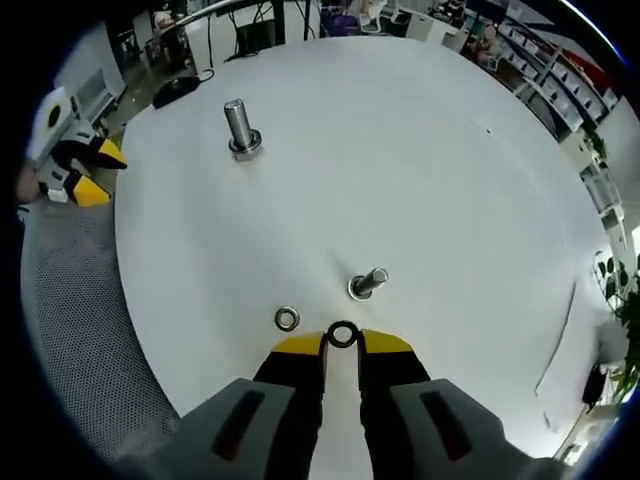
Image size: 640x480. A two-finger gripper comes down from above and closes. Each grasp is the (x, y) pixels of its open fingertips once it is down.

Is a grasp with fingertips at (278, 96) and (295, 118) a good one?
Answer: No

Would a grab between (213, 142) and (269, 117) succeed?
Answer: Yes

